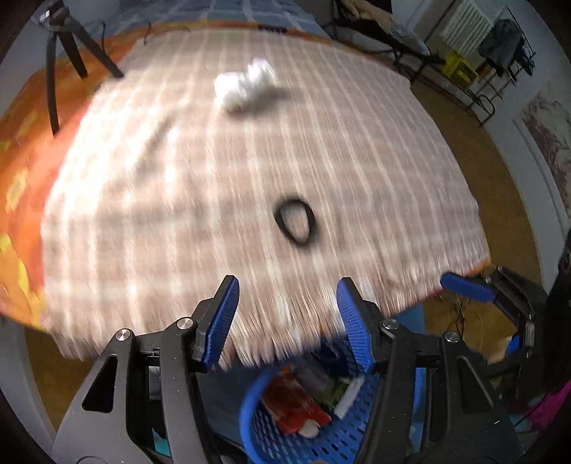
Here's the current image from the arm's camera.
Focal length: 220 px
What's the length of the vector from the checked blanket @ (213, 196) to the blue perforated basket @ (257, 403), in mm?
About 208 millimeters apart.
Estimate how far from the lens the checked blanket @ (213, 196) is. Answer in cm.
About 17.8 centimeters from the camera.
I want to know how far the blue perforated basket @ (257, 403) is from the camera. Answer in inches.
Around 6.7 inches.
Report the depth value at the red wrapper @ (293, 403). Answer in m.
0.301 meters from the camera.
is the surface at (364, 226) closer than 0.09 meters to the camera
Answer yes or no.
no
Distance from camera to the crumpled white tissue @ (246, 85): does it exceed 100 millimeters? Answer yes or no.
yes
